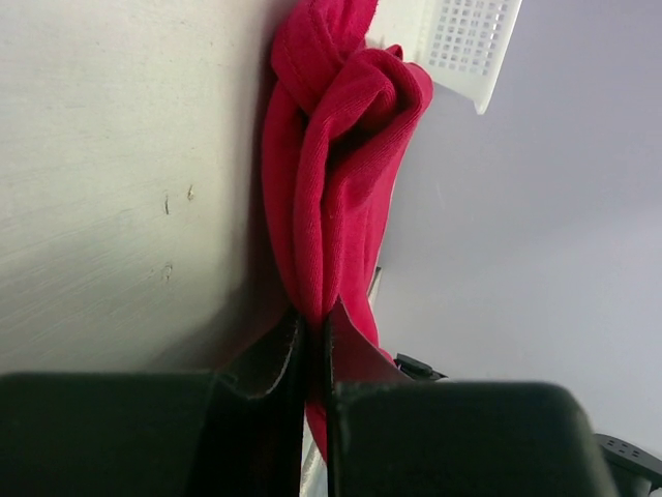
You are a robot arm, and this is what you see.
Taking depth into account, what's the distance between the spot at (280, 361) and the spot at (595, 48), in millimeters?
I get 833 mm.
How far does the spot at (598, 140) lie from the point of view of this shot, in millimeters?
724 mm.
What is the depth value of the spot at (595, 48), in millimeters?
That's 679 mm.
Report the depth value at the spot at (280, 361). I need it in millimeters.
84 mm from the camera.
